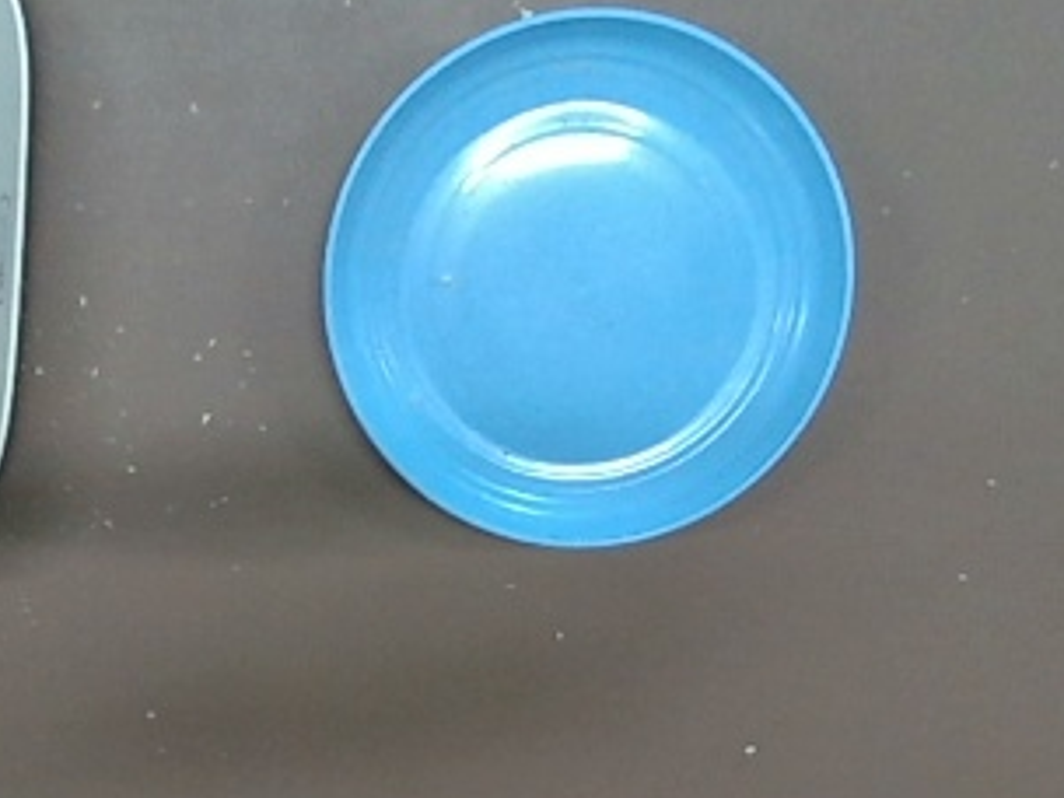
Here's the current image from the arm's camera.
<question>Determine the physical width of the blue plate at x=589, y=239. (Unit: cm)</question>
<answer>19.7 cm</answer>
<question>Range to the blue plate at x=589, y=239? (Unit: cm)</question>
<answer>51.8 cm</answer>
